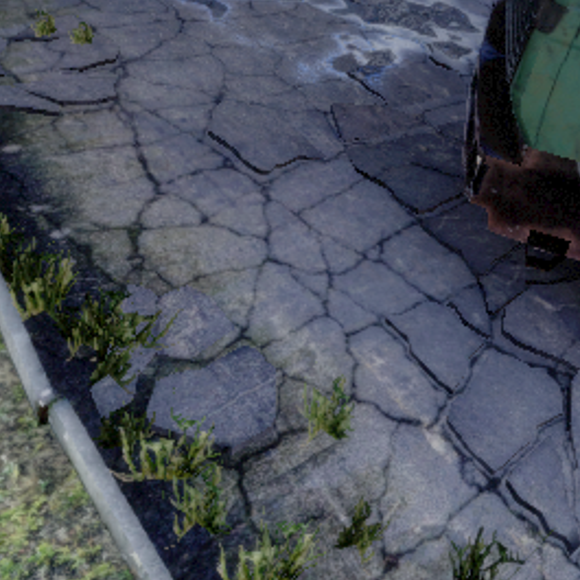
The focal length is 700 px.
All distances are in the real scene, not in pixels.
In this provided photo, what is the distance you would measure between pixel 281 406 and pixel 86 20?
180 inches

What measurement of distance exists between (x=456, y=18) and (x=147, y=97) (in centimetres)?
455

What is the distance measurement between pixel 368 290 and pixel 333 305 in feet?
0.94

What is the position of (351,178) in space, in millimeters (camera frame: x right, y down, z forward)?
(500, -907, 5580)

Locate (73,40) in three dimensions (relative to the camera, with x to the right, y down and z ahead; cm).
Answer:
(-186, -221, 629)

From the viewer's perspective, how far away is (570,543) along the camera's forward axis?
361 centimetres

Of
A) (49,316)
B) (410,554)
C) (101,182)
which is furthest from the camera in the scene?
(101,182)

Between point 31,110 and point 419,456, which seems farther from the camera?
point 31,110

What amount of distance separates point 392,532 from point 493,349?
1.39 meters

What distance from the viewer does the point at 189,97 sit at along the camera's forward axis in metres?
6.07

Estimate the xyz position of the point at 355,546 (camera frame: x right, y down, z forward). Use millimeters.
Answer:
(343, 1130, 3556)

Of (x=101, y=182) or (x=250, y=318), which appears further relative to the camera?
(x=101, y=182)

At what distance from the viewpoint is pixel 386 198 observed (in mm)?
5459

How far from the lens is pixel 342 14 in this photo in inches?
312

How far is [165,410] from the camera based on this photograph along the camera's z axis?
3.89m

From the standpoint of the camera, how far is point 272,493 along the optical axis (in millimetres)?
3692

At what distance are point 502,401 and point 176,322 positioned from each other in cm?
192

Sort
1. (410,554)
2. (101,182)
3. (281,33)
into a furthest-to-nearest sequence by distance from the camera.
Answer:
(281,33) → (101,182) → (410,554)

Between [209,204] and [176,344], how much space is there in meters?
1.27

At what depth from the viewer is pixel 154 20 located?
699cm

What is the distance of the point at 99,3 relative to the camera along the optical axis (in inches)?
278

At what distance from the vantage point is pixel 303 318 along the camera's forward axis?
4.48 metres

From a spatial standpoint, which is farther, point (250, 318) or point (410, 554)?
point (250, 318)
